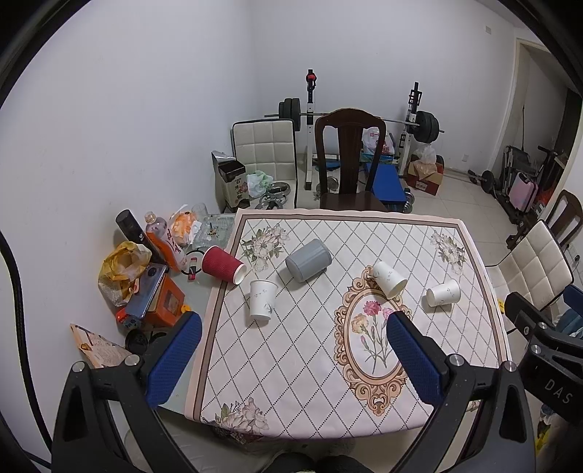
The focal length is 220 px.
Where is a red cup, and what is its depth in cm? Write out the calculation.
Location: (222, 265)
Edges: (203, 256), (245, 276)
Size in pixels = sqrt((245 - 203)**2 + (276 - 256)**2) = 47 px
True size ~ 13.0 cm
Distance from the camera = focal length * true size / size in pixels = 220 * 13.0 / 47 = 60.9 cm
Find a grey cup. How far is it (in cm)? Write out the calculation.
Location: (308, 260)
Edges: (290, 273), (328, 249)
Size in pixels = sqrt((328 - 290)**2 + (273 - 249)**2) = 45 px
True size ~ 11.8 cm
Distance from the camera = focal length * true size / size in pixels = 220 * 11.8 / 45 = 57.7 cm
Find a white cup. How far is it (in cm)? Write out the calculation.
Location: (261, 300)
Edges: (262, 320), (264, 280)
Size in pixels = sqrt((264 - 262)**2 + (320 - 280)**2) = 40 px
True size ~ 9.7 cm
Distance from the camera = focal length * true size / size in pixels = 220 * 9.7 / 40 = 53.4 cm
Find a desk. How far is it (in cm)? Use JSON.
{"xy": [328, 364], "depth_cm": 46.3}
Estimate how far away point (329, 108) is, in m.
1.91
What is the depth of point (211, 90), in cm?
90.5
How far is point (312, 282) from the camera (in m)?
0.61
